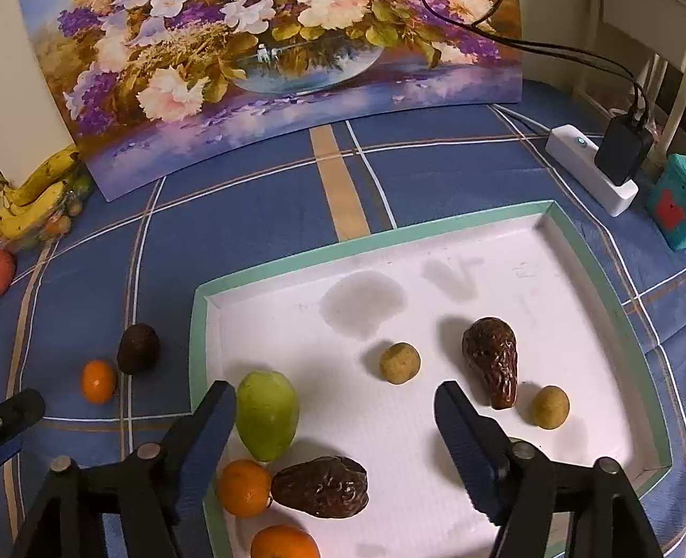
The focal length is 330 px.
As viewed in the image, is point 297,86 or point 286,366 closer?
point 286,366

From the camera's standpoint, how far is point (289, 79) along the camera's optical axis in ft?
1.00

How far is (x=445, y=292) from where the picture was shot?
22.0 cm

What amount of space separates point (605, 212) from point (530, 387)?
216 millimetres

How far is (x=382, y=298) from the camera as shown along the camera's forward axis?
0.22 m

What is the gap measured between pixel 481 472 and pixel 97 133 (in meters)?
0.46

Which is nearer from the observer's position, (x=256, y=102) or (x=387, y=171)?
(x=387, y=171)

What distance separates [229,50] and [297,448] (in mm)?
370

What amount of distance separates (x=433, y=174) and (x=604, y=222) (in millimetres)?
182

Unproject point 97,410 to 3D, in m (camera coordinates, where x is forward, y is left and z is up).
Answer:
(0.200, 0.207, -0.107)

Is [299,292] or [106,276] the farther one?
[106,276]

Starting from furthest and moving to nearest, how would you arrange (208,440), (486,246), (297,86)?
1. (297,86)
2. (486,246)
3. (208,440)

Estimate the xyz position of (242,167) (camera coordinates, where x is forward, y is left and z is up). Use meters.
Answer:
(0.327, 0.108, 0.123)

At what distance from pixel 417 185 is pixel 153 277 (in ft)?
0.82

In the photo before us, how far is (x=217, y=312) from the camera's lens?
0.23 m

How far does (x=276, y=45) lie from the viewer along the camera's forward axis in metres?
0.28

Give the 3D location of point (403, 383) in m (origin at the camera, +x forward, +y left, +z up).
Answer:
(0.190, -0.038, -0.064)

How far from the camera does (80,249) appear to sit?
308 mm

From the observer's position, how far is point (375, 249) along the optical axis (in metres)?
0.23

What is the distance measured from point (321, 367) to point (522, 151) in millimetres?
304

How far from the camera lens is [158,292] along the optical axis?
0.25m

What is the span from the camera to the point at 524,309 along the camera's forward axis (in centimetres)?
20.4

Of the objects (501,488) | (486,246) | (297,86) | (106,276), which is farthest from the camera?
(297,86)
